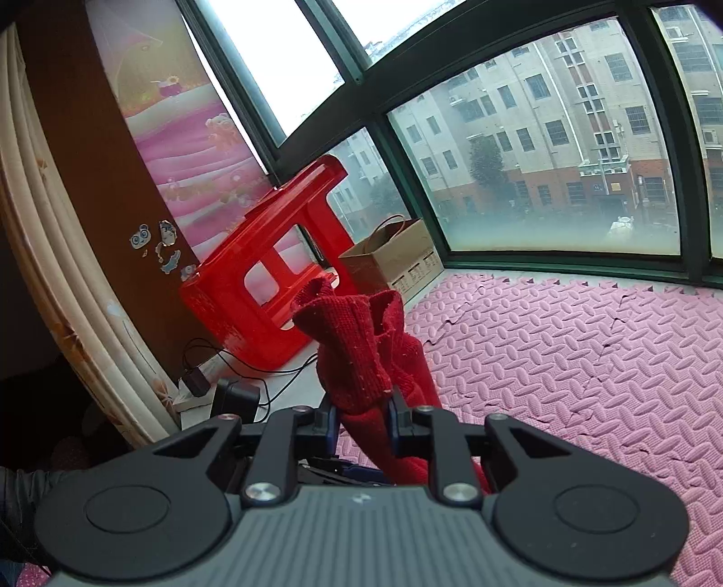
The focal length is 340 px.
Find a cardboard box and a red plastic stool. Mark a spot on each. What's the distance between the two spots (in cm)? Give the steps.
Cardboard box: at (397, 258), depth ≈ 72.2 cm
Red plastic stool: at (247, 327), depth ≈ 69.9 cm
Offset in the image plane ≈ 35.9 cm
Depth offset = 72.2 - 69.9 = 2.3 cm
Straight-line distance = √(offset in the image plane² + depth offset²) = √(35.9² + 2.3²) = 36.0 cm
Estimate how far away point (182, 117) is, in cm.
97.2
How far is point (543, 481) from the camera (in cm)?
5.3
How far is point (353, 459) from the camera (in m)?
0.399
